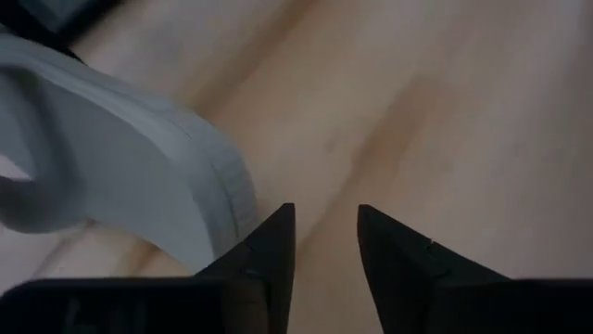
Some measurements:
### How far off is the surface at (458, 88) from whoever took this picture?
roughly 186 millimetres

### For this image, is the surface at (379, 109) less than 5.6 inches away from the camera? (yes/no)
no

